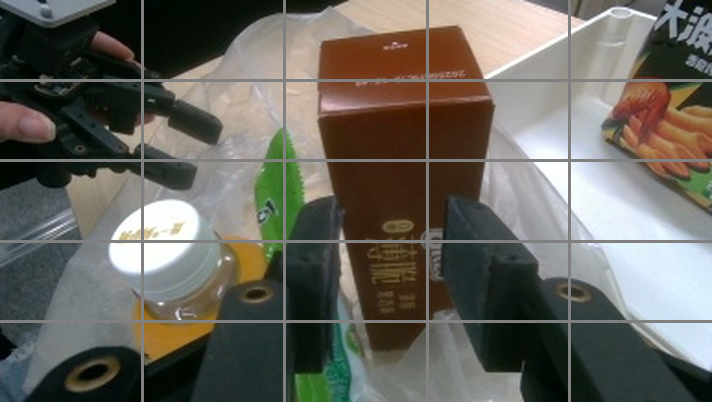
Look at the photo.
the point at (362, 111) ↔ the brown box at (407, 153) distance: 2.2 centimeters
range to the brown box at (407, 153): 13.2 centimeters
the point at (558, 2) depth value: 184.1 centimeters
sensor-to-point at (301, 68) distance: 32.3 centimeters
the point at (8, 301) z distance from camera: 110.8 centimeters
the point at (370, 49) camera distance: 13.9 centimeters
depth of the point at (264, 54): 29.8 centimeters
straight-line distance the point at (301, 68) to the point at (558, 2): 197.9 centimeters
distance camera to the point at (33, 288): 112.6 centimeters
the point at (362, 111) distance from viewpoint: 12.0 centimeters
